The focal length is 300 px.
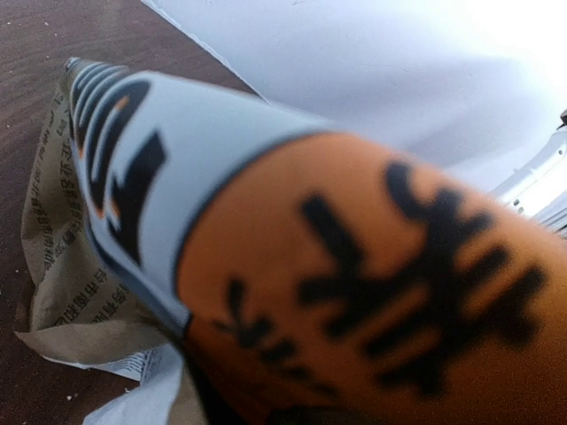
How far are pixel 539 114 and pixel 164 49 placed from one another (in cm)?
63.7

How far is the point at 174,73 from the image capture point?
36.6cm

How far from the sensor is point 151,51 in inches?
14.17

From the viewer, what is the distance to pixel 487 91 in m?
0.391

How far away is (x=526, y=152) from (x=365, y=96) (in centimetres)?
32.4

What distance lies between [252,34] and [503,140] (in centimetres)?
49.1

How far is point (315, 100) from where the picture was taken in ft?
1.633

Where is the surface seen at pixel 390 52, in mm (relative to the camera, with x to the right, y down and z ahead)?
(160, -273, 413)

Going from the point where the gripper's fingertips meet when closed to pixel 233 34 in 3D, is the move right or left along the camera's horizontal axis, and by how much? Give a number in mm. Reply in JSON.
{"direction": "left", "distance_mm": 108}

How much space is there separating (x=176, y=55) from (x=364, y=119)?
331 mm

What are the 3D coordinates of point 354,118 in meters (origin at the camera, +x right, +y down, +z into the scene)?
(0.111, -0.181, 0.495)

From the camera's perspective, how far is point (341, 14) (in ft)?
1.312

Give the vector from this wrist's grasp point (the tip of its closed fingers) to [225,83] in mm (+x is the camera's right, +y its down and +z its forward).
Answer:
(-105, -270, 335)

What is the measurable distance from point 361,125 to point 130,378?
49.3 centimetres

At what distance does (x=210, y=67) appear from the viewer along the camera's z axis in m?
0.425

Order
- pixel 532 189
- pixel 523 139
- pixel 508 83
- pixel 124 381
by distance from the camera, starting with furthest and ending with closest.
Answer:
pixel 523 139, pixel 508 83, pixel 532 189, pixel 124 381

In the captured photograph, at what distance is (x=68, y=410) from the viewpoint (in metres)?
0.135

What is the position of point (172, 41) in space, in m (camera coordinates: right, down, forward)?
(-0.195, -0.295, 0.401)

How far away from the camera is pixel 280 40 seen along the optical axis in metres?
0.456

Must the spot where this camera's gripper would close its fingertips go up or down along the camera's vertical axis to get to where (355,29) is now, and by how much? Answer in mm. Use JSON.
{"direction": "up", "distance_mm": 364}

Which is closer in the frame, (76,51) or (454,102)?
(76,51)

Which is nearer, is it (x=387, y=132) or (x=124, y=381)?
(x=124, y=381)

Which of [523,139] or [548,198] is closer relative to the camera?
[548,198]

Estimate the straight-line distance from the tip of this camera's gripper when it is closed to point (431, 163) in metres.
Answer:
0.510

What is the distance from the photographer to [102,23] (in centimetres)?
32.5

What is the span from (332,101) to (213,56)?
22.4 centimetres

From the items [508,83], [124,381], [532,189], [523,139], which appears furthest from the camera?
[523,139]
